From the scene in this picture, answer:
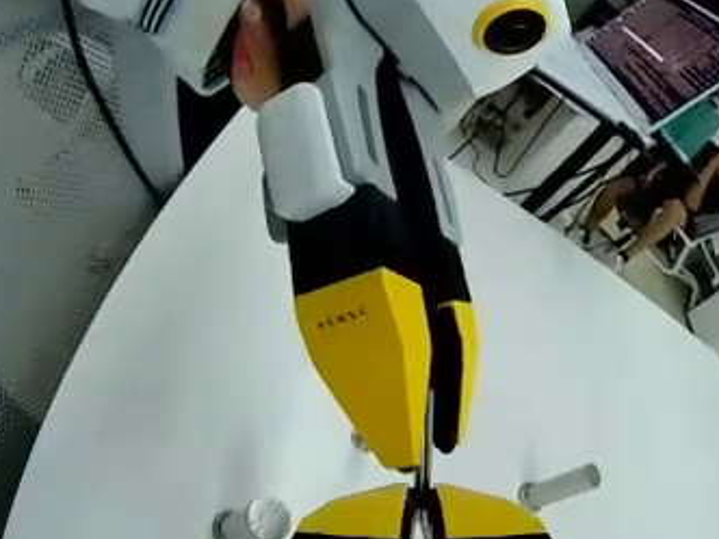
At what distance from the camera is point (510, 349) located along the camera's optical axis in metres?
0.401

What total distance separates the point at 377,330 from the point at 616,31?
85.5cm

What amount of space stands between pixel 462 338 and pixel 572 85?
509 millimetres

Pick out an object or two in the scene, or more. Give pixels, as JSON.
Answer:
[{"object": "cotter pin", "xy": [427, 466]}]

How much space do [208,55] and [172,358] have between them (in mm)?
172

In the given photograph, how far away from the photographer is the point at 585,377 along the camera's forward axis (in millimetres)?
438

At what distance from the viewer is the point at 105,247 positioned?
27.0 centimetres

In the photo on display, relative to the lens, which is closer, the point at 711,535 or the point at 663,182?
the point at 711,535

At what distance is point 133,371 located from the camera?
233 millimetres

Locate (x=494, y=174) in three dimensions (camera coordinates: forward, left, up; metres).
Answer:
(2.114, -0.646, 0.464)

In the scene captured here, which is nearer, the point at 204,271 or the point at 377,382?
the point at 377,382

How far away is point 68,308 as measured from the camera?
24.5 cm

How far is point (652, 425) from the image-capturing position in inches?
17.98

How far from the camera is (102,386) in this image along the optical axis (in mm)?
219

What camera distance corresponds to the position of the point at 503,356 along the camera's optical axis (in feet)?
1.289

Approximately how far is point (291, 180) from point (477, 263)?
0.378m

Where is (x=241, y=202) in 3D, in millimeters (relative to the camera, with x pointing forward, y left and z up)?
(349, 92, 53)

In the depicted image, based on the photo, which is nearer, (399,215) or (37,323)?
(399,215)
